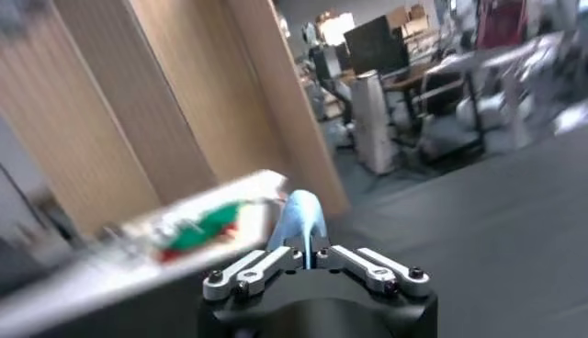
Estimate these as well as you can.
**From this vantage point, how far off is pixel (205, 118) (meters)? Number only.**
1.74

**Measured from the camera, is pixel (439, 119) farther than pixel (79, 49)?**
Yes.

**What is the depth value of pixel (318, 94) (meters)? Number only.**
5.65

